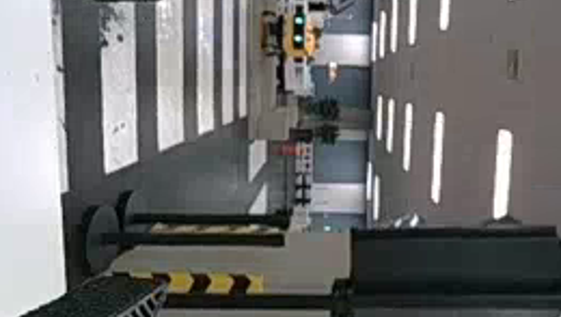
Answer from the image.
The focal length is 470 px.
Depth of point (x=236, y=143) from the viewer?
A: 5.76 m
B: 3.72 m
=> A: 5.76 m
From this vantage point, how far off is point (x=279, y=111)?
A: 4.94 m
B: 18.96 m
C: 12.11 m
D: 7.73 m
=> D: 7.73 m
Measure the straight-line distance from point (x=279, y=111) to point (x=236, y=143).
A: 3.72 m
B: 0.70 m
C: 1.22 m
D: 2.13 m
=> D: 2.13 m
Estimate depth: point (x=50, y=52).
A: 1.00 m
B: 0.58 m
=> B: 0.58 m
